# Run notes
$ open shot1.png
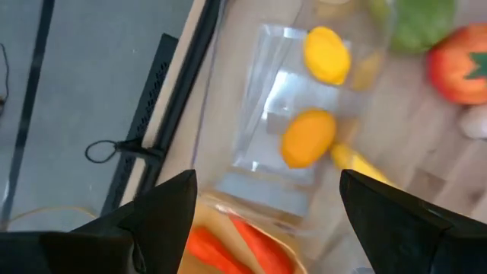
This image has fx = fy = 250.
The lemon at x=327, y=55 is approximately 0.058 m in width.
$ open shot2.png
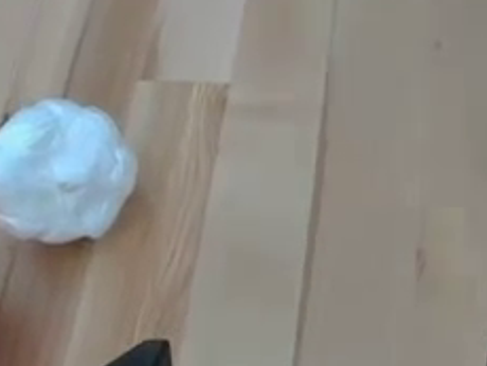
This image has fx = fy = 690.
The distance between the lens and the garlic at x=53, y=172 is 0.252 m.
